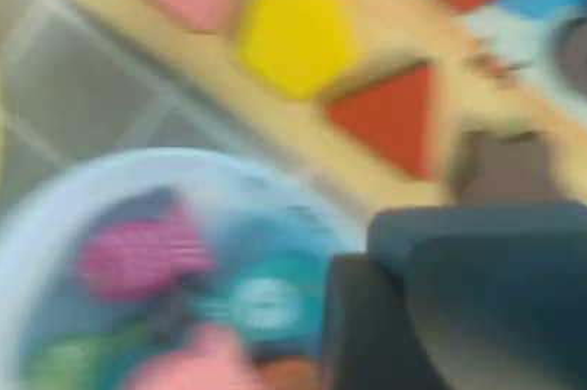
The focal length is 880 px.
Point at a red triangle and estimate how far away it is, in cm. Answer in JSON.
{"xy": [388, 115], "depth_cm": 26.6}
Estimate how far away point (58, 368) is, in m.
0.260
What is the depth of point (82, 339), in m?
0.268
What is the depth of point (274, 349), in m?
0.276
